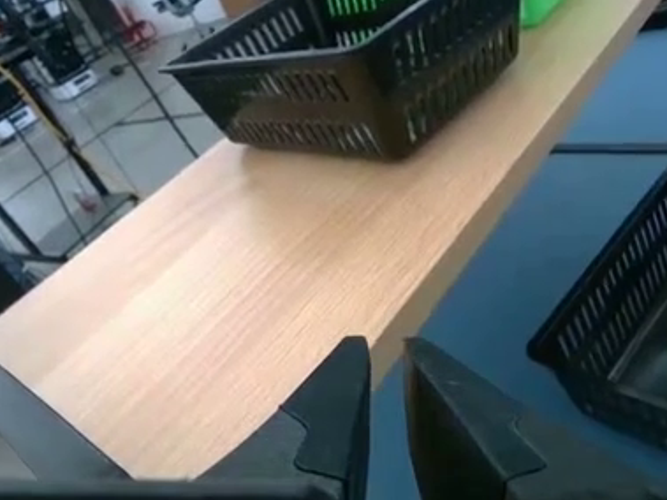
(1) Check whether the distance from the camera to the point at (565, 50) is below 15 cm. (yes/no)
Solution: no
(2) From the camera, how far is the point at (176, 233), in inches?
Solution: 10.0 in
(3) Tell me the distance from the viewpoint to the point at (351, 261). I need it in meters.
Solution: 0.188 m
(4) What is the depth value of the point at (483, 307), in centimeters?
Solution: 35.9 cm
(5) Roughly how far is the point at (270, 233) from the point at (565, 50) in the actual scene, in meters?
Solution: 0.157 m
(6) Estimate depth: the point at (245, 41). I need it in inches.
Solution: 12.7 in
